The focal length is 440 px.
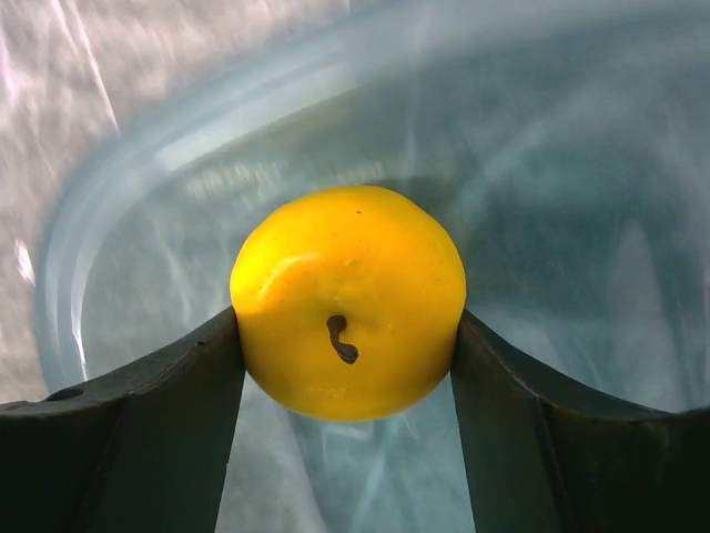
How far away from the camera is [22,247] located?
9.08 inches

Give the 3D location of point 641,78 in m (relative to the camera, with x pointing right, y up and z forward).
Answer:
(0.097, 0.065, 0.150)

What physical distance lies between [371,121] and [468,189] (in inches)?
1.87

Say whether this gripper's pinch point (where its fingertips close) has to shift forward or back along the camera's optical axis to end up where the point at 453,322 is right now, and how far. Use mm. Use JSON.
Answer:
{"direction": "back", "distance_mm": 22}

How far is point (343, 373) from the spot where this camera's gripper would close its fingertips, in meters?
0.028

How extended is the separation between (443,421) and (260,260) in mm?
125

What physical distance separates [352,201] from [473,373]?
0.057 metres

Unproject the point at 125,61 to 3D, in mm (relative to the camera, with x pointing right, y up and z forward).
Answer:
(-106, 90, 192)

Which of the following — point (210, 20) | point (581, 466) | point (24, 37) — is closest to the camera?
point (581, 466)

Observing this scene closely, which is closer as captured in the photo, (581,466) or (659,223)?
(581,466)

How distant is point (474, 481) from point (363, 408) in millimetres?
35

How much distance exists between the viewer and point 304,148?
0.183 meters

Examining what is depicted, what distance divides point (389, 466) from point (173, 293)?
0.137 m

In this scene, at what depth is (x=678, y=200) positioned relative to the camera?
156 mm

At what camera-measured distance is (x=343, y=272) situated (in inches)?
4.63

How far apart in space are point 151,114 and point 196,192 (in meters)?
0.040

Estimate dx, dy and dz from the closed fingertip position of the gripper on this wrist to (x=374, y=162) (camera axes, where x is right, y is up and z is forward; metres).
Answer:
(0.010, 0.060, 0.029)

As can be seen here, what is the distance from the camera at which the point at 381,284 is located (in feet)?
0.387

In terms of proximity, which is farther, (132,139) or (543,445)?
(132,139)

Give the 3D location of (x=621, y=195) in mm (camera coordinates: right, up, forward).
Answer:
(96, 25, 160)

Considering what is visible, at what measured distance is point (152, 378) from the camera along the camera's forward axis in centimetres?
8.5

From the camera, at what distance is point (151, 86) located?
0.629 feet

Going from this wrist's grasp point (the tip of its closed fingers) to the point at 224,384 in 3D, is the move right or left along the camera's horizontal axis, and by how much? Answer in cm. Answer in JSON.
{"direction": "left", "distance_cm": 3.2}

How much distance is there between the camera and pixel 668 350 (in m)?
0.170

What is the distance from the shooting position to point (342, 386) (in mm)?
125

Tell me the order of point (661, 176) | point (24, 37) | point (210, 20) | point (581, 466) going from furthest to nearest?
point (24, 37), point (210, 20), point (661, 176), point (581, 466)
